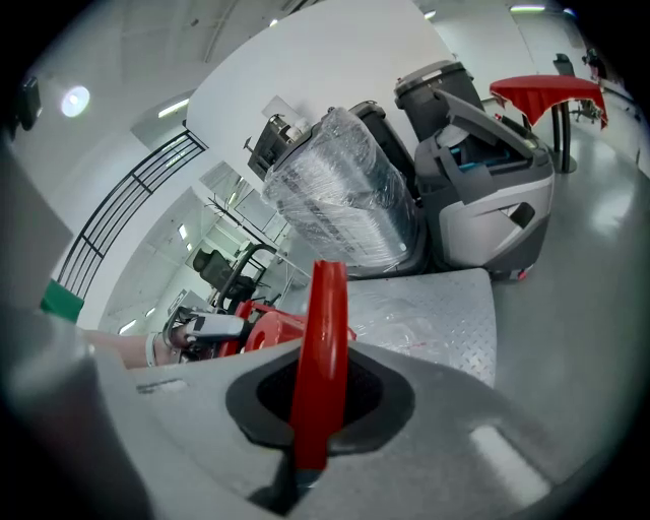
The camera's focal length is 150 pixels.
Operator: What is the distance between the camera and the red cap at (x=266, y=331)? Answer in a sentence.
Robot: The red cap at (x=266, y=331) has a depth from the camera of 5.3 inches.
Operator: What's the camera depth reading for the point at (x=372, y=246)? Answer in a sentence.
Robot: The depth at the point at (x=372, y=246) is 32.9 inches.
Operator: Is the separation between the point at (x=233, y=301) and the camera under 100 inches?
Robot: Yes
